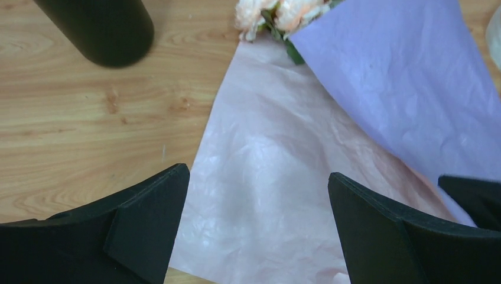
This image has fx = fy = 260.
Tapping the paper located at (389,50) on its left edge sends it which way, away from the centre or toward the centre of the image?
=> away from the centre
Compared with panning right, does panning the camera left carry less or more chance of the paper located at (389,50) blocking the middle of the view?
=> less
